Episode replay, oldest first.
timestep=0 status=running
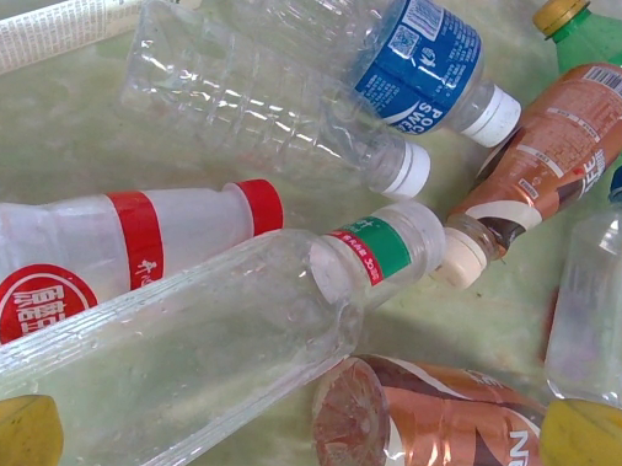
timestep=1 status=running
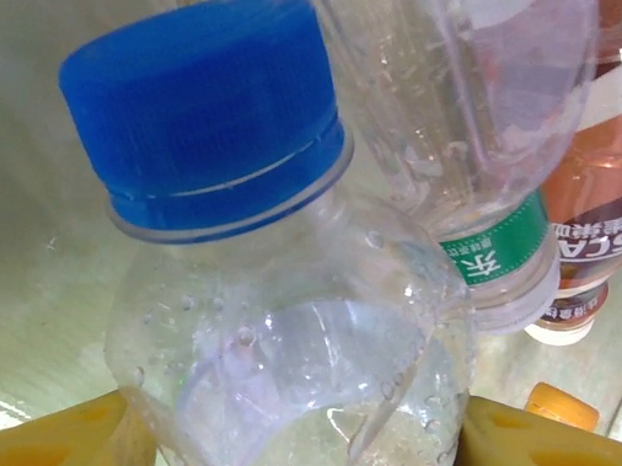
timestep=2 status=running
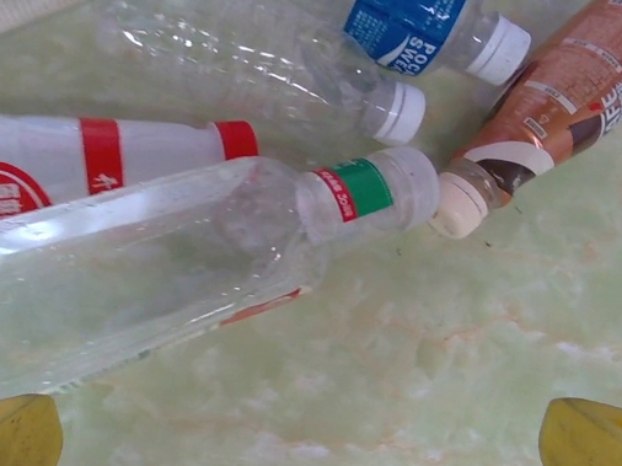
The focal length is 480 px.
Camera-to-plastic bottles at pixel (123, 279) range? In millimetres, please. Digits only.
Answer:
156
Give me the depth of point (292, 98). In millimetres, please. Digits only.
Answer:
223
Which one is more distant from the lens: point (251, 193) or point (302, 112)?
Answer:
point (302, 112)
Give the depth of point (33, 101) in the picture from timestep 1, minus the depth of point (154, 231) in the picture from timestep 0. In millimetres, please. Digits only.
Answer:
-97
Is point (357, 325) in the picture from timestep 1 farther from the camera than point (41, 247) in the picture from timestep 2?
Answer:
No.
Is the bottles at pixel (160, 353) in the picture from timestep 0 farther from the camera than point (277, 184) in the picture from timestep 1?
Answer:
Yes.
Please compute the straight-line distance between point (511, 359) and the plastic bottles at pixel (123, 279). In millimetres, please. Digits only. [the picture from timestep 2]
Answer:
202
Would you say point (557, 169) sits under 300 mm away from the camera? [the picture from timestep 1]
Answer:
Yes.
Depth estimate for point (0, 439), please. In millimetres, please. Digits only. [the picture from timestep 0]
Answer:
72
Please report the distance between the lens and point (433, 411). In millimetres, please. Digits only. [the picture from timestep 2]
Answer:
241
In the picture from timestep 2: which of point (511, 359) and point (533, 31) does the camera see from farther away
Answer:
point (533, 31)
